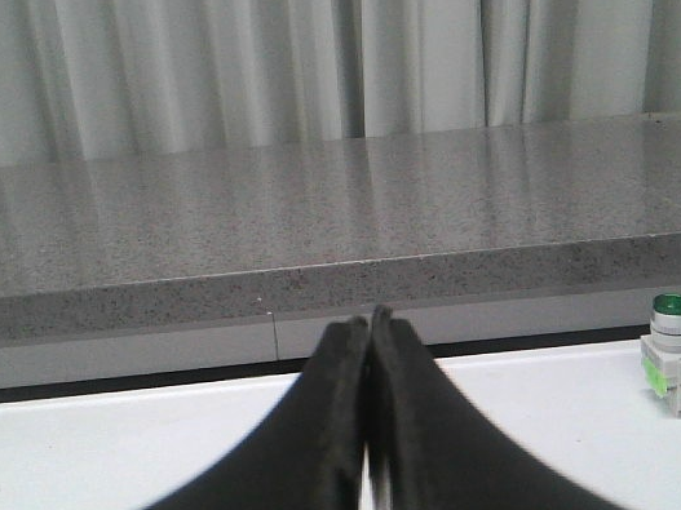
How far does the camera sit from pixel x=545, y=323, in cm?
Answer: 53.7 cm
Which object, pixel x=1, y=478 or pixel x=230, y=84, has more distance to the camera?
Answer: pixel x=230, y=84
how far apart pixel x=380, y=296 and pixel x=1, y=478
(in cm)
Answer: 29.9 cm
